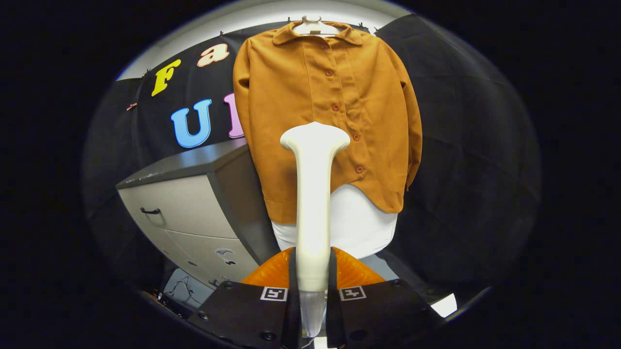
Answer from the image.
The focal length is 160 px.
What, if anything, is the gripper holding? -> The gripper is holding a pale, elongated object with a flared top end.
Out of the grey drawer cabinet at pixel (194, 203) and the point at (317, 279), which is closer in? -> point at (317, 279)
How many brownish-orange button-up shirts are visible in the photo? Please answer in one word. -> One
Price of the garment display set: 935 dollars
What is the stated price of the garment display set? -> The stated price is 935 dollars.
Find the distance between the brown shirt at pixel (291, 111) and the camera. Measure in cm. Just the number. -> 30
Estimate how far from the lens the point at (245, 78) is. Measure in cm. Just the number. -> 26
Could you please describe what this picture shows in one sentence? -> A gripper holds a pale, elongated object in front of a brownish-orange button-up shirt on a hanger, with a drawer cabinet and colourful letters against a dark backdrop to the left.
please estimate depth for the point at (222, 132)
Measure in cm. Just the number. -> 76
